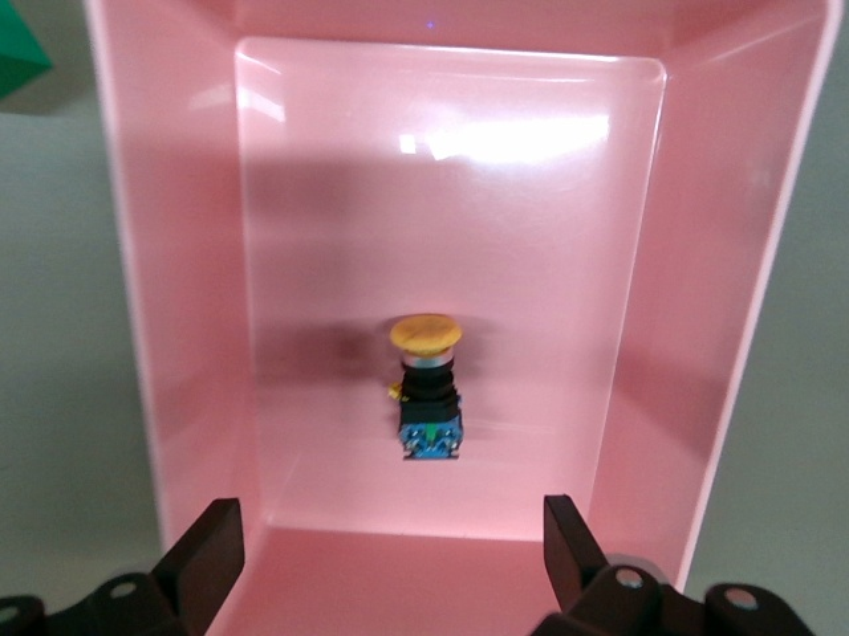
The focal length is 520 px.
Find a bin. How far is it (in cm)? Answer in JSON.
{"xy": [187, 265], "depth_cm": 24.1}
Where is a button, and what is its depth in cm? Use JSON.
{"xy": [425, 384], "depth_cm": 28.6}
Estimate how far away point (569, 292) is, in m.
0.29
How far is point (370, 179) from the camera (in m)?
0.28
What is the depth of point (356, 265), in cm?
29.4
